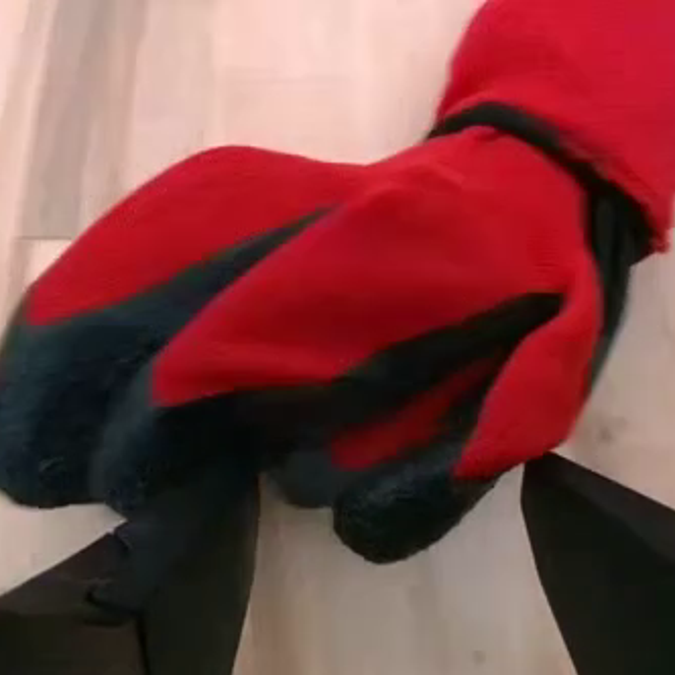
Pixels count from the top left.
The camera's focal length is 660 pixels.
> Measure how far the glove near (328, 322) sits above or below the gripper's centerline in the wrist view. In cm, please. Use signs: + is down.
-3.0
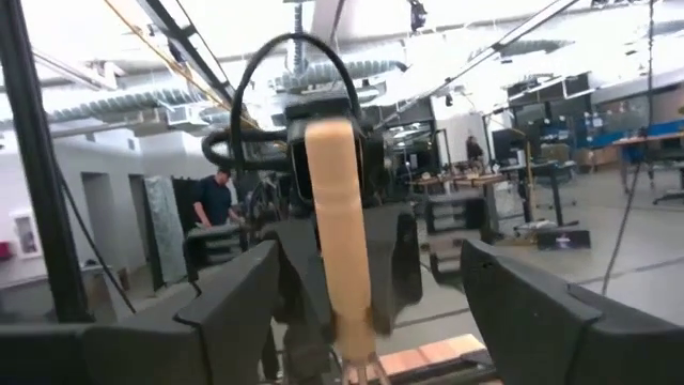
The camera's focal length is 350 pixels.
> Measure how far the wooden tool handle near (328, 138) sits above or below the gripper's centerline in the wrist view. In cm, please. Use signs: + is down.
-3.4
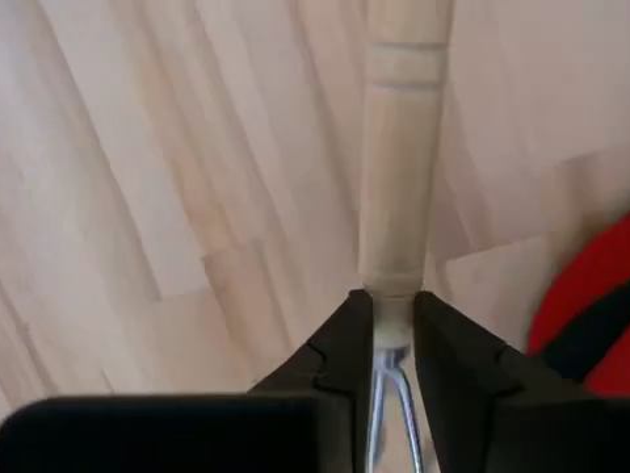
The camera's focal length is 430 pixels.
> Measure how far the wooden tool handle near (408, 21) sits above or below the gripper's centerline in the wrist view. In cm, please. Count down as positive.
-6.8
